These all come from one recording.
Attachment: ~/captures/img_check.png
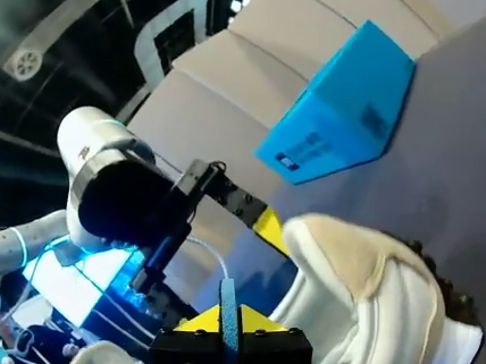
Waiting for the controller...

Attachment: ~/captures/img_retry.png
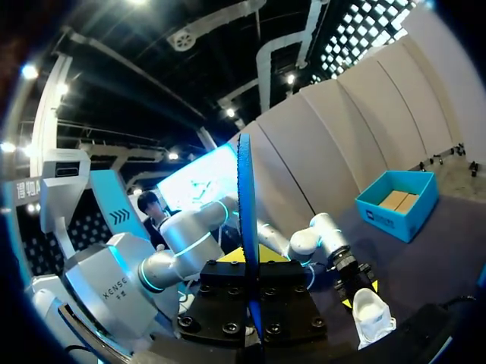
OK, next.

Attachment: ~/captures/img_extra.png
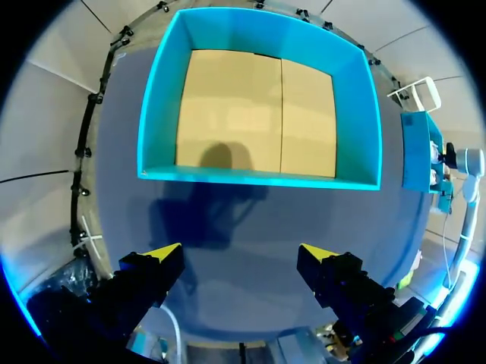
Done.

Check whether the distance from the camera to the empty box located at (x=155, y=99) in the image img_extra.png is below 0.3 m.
Yes
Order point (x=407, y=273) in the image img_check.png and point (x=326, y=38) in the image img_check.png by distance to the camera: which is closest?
It looks like point (x=407, y=273) in the image img_check.png is nearer.
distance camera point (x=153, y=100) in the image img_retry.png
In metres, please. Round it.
About 3.2 m.
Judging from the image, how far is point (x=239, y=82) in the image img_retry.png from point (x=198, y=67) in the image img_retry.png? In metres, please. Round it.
~1.6 m
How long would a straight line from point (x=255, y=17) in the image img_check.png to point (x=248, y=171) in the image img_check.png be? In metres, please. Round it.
roughly 1.6 m
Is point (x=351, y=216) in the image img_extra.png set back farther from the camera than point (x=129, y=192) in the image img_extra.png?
Yes
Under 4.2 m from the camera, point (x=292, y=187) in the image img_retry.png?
Yes
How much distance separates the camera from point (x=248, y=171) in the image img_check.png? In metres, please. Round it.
1.9 m from the camera.
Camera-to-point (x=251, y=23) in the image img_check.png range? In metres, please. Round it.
The depth is 2.0 m.
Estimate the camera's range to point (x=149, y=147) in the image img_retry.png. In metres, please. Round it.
The camera is 4.6 m from point (x=149, y=147) in the image img_retry.png.
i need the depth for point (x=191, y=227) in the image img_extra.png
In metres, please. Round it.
Close to 0.3 m.
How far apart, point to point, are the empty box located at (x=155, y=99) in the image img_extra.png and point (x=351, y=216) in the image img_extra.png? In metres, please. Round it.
Roughly 0.5 m.
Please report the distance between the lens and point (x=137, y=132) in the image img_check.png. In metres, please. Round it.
1.8 m, roughly.
